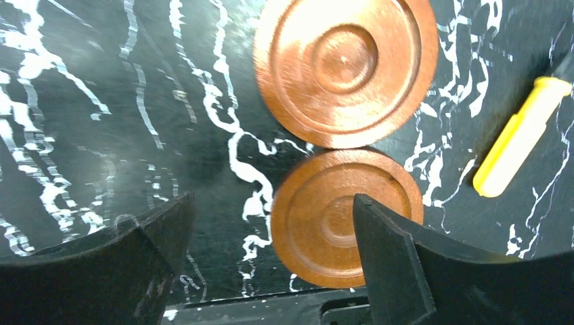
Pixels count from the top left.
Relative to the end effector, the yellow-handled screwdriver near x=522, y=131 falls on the right.
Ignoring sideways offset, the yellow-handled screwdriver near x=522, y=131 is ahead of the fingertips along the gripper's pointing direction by 5 centimeters.
